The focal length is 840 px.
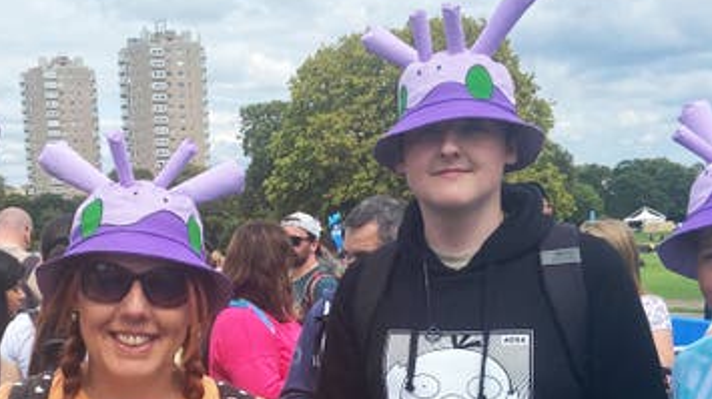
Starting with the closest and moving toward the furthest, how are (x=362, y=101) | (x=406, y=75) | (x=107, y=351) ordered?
(x=107, y=351)
(x=406, y=75)
(x=362, y=101)

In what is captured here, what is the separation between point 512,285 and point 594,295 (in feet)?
0.70

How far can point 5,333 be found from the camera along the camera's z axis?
15.2 ft

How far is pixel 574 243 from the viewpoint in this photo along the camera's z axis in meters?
2.40

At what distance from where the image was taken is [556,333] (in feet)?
7.61

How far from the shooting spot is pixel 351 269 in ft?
8.79

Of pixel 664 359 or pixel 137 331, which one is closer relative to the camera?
pixel 137 331

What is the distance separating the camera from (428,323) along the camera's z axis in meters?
2.41

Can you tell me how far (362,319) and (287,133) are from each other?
32035 millimetres

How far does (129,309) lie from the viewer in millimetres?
2187

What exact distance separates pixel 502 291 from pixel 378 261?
40 centimetres

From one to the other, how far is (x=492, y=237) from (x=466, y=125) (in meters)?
0.32

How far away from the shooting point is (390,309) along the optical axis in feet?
8.17

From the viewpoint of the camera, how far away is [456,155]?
2.39 metres

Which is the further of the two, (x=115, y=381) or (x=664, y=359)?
(x=664, y=359)

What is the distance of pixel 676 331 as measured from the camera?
997cm

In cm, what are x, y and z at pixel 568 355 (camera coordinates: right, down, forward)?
(56, 42, 230)

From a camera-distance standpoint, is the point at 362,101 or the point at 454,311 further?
the point at 362,101

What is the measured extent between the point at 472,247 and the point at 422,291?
0.19 metres

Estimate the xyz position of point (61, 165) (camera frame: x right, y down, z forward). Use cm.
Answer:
(-90, -11, 253)

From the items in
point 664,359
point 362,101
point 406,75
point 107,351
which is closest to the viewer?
point 107,351

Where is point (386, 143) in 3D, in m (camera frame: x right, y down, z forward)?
(0.09, -0.17, 2.58)

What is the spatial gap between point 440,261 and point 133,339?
904 millimetres
